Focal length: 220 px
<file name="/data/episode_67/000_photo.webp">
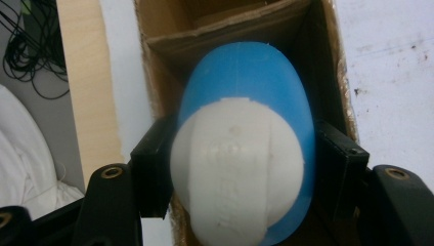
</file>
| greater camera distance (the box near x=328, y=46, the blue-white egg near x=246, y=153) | the box |
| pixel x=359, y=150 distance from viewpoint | 73 mm |
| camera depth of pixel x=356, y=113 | 253 mm |
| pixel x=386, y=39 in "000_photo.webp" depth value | 250 mm |
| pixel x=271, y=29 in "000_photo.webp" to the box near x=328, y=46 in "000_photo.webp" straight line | 33 mm |
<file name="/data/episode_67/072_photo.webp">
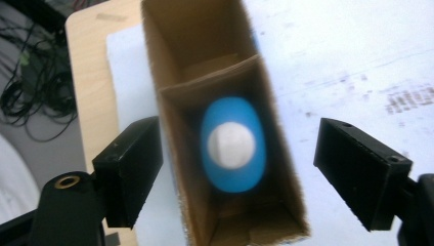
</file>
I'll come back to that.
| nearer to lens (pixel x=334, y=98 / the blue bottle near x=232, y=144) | the blue bottle near x=232, y=144 |
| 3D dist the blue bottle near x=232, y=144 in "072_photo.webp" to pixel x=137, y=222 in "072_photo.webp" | 279 mm |
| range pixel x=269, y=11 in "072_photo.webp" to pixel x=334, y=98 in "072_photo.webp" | 181 mm |
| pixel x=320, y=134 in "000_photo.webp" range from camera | 85 mm |
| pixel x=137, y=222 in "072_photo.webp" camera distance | 348 mm |
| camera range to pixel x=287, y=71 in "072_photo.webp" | 356 mm |
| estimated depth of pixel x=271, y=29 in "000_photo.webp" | 127 mm |
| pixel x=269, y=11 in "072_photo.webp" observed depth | 378 mm |
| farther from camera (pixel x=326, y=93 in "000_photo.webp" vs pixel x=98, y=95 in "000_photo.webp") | pixel x=98, y=95 in "000_photo.webp" |
